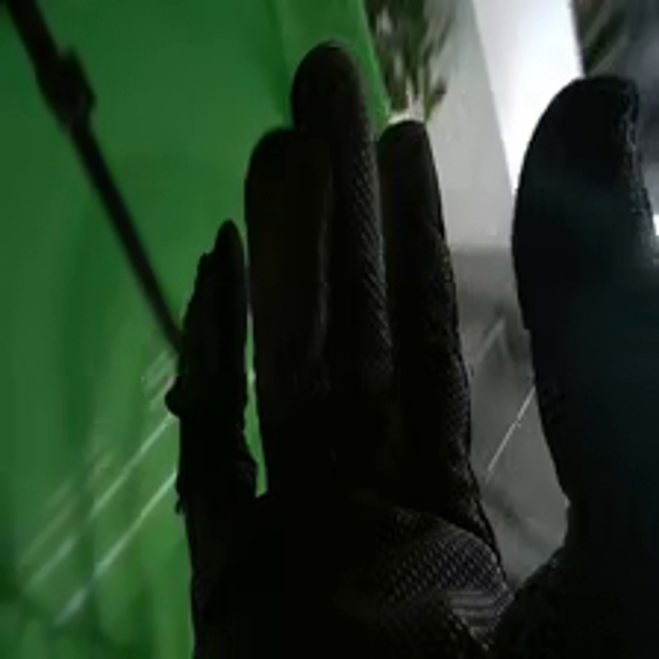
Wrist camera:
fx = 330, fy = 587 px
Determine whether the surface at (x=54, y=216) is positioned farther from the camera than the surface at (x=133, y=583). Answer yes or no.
no

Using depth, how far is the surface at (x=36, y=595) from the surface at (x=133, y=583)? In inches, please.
10.2 in

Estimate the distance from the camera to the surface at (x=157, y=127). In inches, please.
41.9 in

